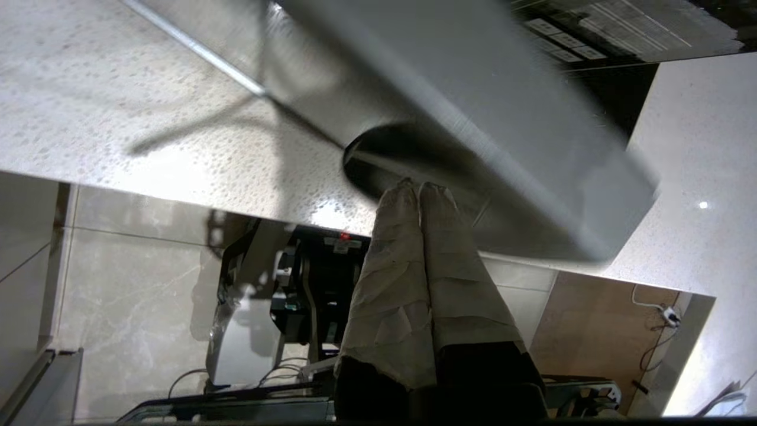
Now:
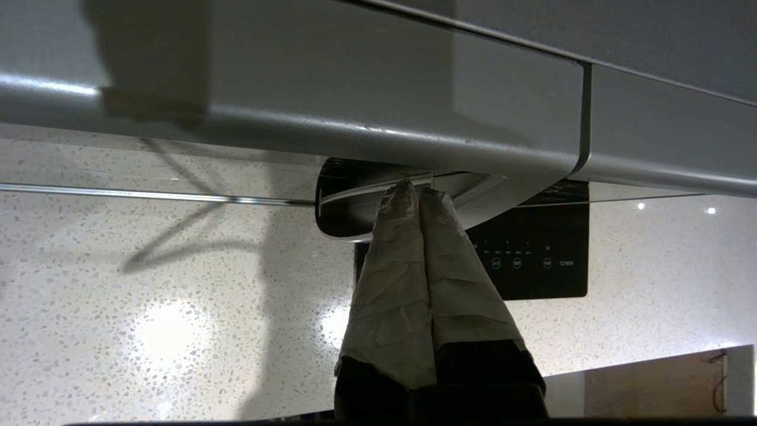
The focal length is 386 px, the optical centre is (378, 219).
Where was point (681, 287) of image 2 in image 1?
[681, 229]
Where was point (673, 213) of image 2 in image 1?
[703, 160]
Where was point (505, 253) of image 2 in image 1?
hidden
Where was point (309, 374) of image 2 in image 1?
[354, 192]
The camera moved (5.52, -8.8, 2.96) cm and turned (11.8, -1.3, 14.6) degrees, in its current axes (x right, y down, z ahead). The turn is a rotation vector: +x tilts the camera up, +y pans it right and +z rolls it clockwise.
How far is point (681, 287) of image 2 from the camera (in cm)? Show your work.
Match in image 1: (681, 229)
Lens distortion: small
Corrected for the turn = (681, 229) rotated by (-11.8, 1.3, -14.6) degrees = (700, 229)
Disparity in y = 229 - 287 = -58 px
Pixels from centre = 229 - 219 = 10 px
Depth = (focal length × move down - pixels from centre × move ahead) / disparity = (386 × (-8.8) - 10 × 2.96) / (-58) = (-3396.8 - 29.6) / (-58) = -3426.4 / (-58) = 59.1 cm
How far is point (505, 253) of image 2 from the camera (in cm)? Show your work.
Match in image 1: hidden, so can't triangulate
Depth by eye ≈ 45.3 cm
